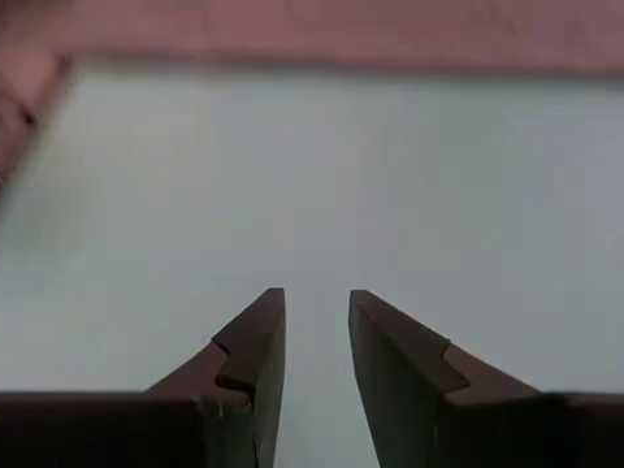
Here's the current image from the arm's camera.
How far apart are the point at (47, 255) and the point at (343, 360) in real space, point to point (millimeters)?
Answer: 168
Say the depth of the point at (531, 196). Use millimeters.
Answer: 239
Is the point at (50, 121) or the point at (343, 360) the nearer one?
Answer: point at (343, 360)
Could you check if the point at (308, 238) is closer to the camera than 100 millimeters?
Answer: no
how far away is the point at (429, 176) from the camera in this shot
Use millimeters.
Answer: 249
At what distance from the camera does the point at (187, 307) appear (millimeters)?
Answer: 199
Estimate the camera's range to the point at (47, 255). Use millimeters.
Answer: 219
